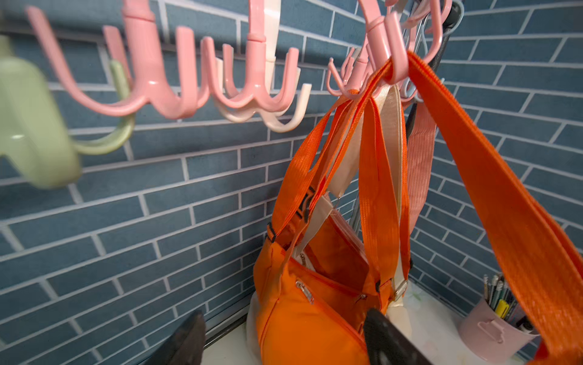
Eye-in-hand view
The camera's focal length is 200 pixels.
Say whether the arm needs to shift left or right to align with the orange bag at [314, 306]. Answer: It's right for the orange bag at [314, 306].
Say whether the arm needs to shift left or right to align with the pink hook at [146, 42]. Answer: It's left for the pink hook at [146, 42].
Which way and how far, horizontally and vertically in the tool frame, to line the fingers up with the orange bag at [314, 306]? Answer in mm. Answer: It's 45mm to the right and 188mm down in the gripper's frame.
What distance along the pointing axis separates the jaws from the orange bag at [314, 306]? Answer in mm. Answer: Roughly 141mm.
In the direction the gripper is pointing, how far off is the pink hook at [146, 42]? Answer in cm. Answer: 4.6cm.
